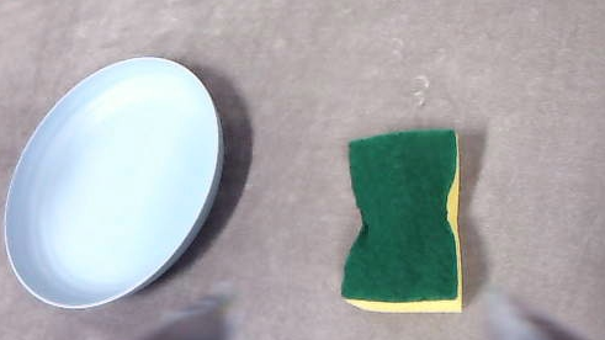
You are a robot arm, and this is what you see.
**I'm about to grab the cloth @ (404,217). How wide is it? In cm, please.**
5.6 cm wide.

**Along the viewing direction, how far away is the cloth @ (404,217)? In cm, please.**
It's roughly 30.9 cm from the lens.

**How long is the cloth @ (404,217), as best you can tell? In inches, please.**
close to 4.1 in

